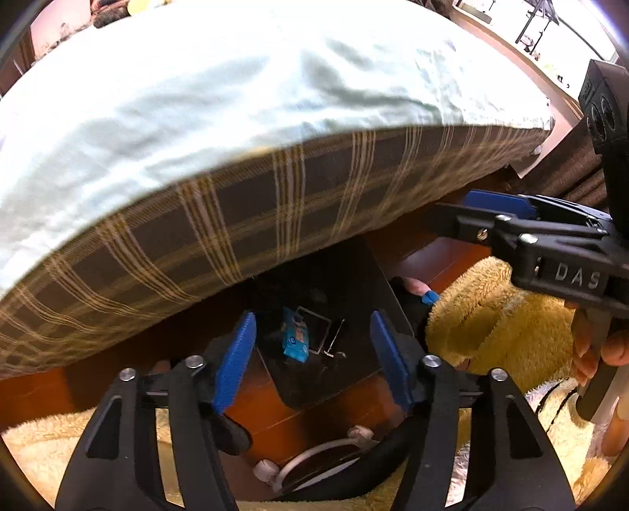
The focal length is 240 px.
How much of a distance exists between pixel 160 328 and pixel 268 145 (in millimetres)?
466

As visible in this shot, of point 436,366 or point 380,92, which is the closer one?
point 436,366

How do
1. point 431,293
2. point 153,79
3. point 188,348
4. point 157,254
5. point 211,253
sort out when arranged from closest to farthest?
1. point 153,79
2. point 157,254
3. point 211,253
4. point 188,348
5. point 431,293

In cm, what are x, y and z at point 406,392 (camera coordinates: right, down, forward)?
(3.0, 4.6, 6.6)

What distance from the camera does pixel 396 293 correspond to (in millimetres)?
523

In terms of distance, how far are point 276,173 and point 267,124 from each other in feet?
0.07

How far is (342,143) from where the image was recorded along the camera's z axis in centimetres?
10.3

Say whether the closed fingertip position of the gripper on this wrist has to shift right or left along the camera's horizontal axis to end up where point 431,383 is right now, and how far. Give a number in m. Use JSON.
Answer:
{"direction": "right", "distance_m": 0.039}

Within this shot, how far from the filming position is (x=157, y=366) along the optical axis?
0.35 m

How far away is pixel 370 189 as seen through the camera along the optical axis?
0.476 ft

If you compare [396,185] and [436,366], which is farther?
[396,185]

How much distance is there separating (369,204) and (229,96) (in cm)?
11.6

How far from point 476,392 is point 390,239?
0.58 meters

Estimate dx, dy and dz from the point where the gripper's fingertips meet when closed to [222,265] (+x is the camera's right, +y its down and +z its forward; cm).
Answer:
(-5.3, -2.7, 0.2)

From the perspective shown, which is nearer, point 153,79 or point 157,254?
point 153,79

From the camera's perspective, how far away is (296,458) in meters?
0.34

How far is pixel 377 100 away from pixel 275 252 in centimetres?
10.5

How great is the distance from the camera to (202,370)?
0.07m

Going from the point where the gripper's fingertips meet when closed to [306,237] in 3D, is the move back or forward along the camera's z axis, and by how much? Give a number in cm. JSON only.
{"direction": "forward", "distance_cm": 2.4}

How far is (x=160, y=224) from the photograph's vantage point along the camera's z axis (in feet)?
0.28

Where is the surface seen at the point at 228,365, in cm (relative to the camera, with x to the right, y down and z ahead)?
(-3.2, 4.2, 8.0)

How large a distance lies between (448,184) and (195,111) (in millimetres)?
268

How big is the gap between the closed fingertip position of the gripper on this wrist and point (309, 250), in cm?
5.8

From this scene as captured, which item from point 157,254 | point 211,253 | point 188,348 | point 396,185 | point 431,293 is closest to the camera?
point 157,254

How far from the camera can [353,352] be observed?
0.42m

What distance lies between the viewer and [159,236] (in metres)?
0.09

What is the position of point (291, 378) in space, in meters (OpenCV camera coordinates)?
(-0.041, 0.223, 0.390)
